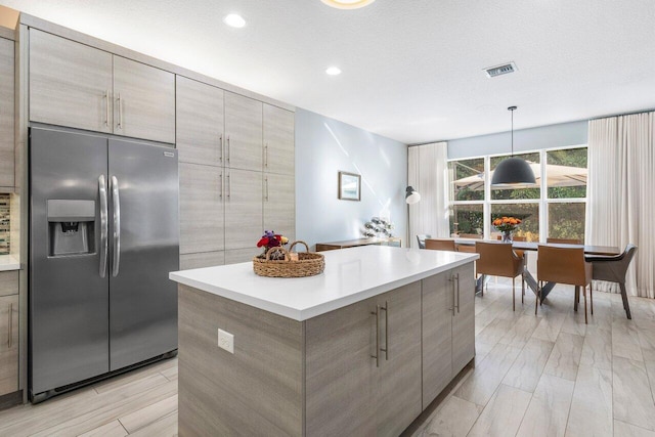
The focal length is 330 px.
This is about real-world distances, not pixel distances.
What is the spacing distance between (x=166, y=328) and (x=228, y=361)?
1.54 m

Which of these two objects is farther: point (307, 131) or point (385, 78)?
point (307, 131)

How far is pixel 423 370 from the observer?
183cm

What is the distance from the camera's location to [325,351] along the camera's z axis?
122 centimetres

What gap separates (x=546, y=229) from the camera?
5.54 meters

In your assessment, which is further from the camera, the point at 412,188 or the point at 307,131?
the point at 412,188

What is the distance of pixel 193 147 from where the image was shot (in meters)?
2.92

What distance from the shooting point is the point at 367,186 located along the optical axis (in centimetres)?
576

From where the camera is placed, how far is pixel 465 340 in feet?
7.79

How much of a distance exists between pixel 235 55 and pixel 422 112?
270cm

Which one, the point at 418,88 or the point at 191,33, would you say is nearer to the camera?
the point at 191,33

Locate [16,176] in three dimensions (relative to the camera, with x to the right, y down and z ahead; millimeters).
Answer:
(-2016, -272, 2168)

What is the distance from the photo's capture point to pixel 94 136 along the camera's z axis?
226 centimetres

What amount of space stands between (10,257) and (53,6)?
5.76ft

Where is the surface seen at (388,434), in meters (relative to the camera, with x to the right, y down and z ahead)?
(0.29, 1.01, 1.57)

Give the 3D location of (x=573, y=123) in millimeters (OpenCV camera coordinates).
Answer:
(3779, -1461, 5129)

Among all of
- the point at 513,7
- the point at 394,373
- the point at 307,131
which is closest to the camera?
the point at 394,373

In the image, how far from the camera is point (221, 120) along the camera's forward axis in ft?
10.2

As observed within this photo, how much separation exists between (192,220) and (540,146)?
5413 mm

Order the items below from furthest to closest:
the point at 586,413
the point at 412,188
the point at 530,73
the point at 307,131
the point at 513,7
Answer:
the point at 412,188, the point at 307,131, the point at 530,73, the point at 513,7, the point at 586,413

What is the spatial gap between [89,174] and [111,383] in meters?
1.45

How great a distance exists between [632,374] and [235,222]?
3.37 m

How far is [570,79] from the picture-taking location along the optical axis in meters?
3.49
